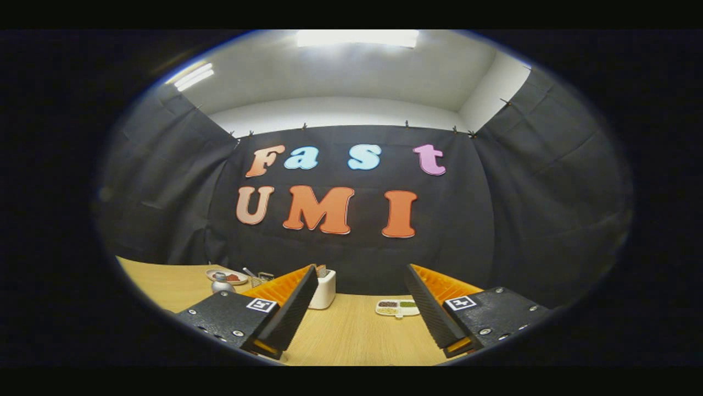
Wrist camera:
Find the depth of the wooden table at pixel (351, 335). 15 inches
Find the depth of the small white divided dish at pixel (397, 307). 22 inches
Find the depth of the white holder at pixel (324, 289). 20 inches
Find the depth of point (492, 160). 32 inches
